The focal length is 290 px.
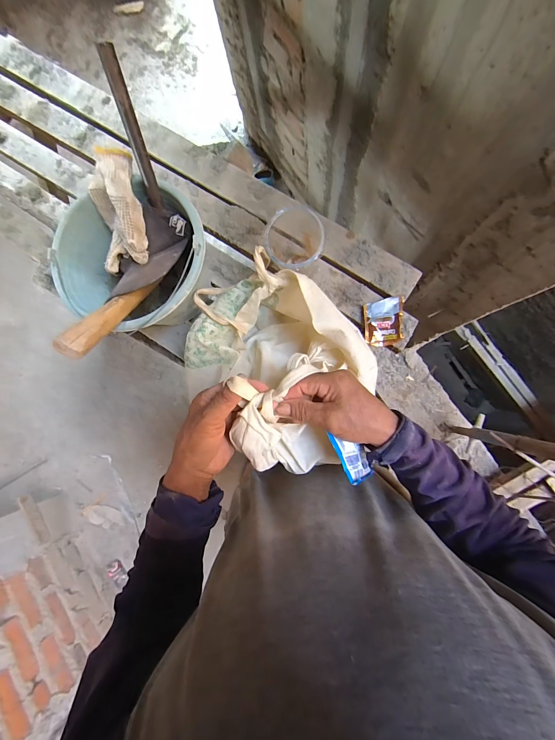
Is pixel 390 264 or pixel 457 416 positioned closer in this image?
pixel 390 264

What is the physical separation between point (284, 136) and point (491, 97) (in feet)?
3.111

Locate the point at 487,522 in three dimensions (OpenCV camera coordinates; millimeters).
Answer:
(220, 160, 307)

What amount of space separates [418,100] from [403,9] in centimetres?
12.1

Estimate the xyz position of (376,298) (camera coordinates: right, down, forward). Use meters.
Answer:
(0.189, -0.138, 0.561)

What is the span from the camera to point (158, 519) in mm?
333

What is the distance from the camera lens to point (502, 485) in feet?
3.655

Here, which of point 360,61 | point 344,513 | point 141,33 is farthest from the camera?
point 141,33

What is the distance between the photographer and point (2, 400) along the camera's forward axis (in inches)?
62.06

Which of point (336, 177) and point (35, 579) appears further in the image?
point (35, 579)

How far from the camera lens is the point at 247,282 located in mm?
498

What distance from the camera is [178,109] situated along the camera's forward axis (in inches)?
62.94

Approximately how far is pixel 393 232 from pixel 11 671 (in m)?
1.876

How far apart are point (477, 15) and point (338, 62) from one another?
1.190ft

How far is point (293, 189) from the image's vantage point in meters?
1.392

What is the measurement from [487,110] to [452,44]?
0.354ft

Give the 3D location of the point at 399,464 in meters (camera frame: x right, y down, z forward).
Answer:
(0.138, 0.107, 0.331)

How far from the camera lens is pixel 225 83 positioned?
1.590 metres

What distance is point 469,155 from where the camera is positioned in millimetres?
506

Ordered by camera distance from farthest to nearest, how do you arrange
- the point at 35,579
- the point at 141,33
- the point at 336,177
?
the point at 141,33 > the point at 35,579 > the point at 336,177

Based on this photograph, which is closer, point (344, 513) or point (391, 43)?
point (344, 513)

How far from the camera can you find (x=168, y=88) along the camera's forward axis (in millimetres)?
1620

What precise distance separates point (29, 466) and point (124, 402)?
566mm
